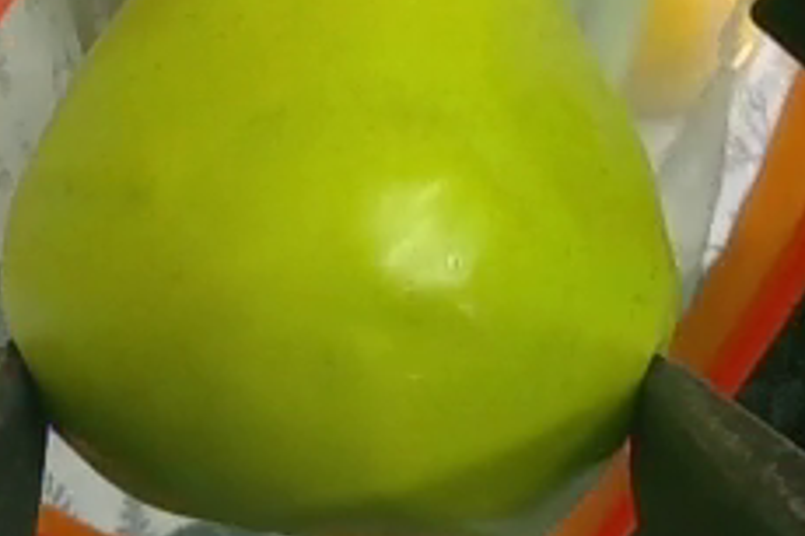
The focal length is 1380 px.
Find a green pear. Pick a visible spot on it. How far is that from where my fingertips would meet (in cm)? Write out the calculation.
Where the fingertips would meet: at (334, 389), depth ~ 14.9 cm
Green pear: at (341, 271), depth ~ 11.9 cm
Forward = object depth - fingertip depth = 11.9 - 14.9 = -3.0 cm
Right of the fingertips ~ 0.1 cm
Down from the fingertips ~ -1.4 cm
Distance = sqrt(forward**2 + right**2 + down**2) = sqrt((-3.0)**2 + 0.1**2 + (-1.4)**2) = 3.3 cm
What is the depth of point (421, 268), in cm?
12.0
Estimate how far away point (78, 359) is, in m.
0.128
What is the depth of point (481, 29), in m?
0.132
